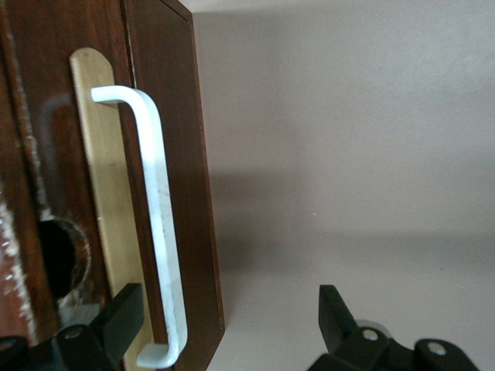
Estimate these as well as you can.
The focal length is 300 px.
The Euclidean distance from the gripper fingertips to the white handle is 58 millimeters.
